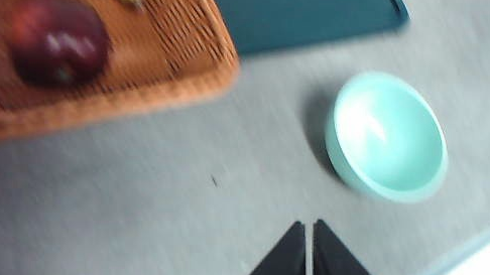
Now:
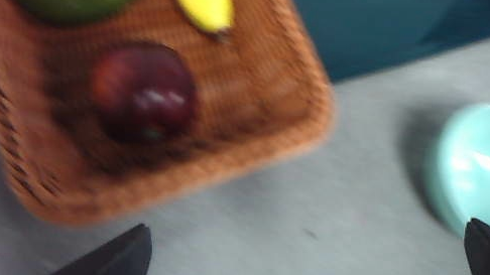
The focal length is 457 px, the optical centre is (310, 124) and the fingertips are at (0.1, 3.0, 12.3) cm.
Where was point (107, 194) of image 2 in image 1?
[14, 117]
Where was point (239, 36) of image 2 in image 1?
[156, 7]
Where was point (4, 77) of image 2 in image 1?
out of view
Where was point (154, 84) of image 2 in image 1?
[69, 28]
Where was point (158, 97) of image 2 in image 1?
[71, 40]
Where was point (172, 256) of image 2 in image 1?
[76, 192]
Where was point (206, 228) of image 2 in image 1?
[111, 170]
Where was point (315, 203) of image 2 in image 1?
[219, 156]
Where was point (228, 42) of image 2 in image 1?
[145, 12]
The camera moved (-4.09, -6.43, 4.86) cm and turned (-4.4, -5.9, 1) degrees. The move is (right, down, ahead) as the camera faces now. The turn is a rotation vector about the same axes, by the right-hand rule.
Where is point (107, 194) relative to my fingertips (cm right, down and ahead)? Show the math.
In image 1: (14, 117)
Lens distortion: small
Corrected for the turn = (14, 117) rotated by (4.4, 5.9, -1) degrees = (76, 88)
Shift in y = 88 - 194 = -106 px
Pixels from centre = 88 - 124 = -36 px
Depth = (focal length * move down - pixels from centre * move ahead) / shift = (457 * (-6.43) - (-36) * 4.86) / (-106) = (-2938.51 - (-174.96)) / (-106) = -2763.55 / (-106) = 26.1 cm
Right of the camera = (x - centre x) * depth / focal length = (107 - 310) * 26.1 / 457 = -11.6 cm
Down from the camera = (y - centre y) * depth / focal length = (194 - 124) * 26.1 / 457 = 4.0 cm
From the fingertips = (right, down, depth) - fingertips = (-11.6, 4.0, 26.1) - (0.1, 3.0, 12.3) = (-11.7, 1.0, 13.8) cm
Is that point where the fingertips would close? no
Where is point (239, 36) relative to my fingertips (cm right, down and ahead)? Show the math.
In image 1: (156, 7)
Lens distortion: small
Corrected for the turn = (156, 7) rotated by (4.4, 5.9, -1) degrees = (202, -25)
Shift in y = -25 - 36 = -61 px
Pixels from centre = -25 - 124 = -149 px
Depth = (focal length * move down - pixels from centre * move ahead) / shift = (457 * (-6.43) - (-149) * 4.86) / (-61) = (-2938.51 - (-724.14)) / (-61) = -2214.37 / (-61) = 36.3 cm
Right of the camera = (x - centre x) * depth / focal length = (239 - 310) * 36.3 / 457 = -5.6 cm
Down from the camera = (y - centre y) * depth / focal length = (36 - 124) * 36.3 / 457 = -7.0 cm
From the fingertips = (right, down, depth) - fingertips = (-5.6, -7.0, 36.3) - (0.1, 3.0, 12.3) = (-5.7, -10.0, 24.0) cm
Is that point where the fingertips would close? no
